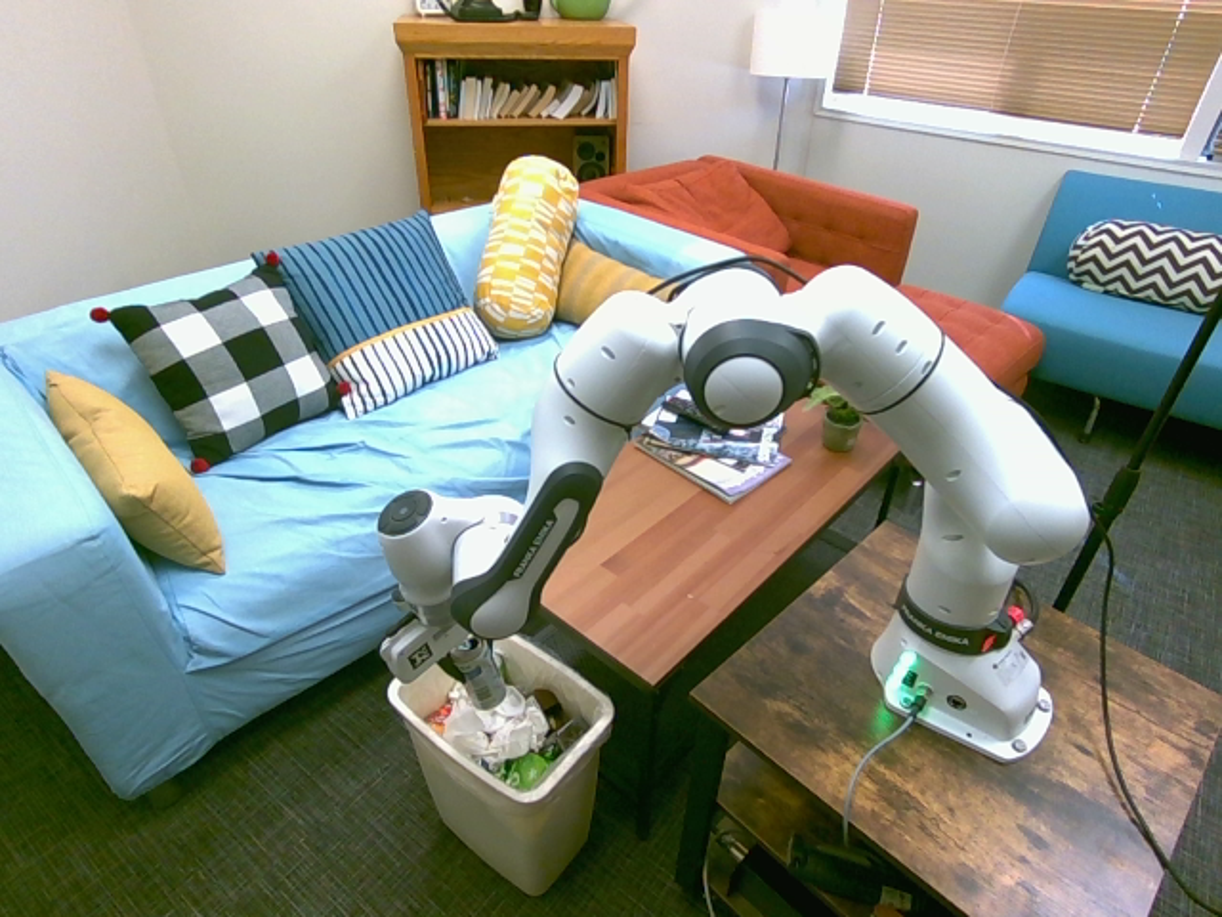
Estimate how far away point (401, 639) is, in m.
0.963
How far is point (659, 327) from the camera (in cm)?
73.4
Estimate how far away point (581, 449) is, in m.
0.778
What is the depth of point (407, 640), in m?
0.961
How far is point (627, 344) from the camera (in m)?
0.736
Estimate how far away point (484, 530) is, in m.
0.885
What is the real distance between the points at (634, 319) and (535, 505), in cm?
21.8
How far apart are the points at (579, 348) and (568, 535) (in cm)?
20.0
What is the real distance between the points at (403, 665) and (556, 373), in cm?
45.4
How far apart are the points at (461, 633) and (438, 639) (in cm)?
3.8
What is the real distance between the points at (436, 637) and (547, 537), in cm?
29.6
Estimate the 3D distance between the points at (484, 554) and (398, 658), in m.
0.217
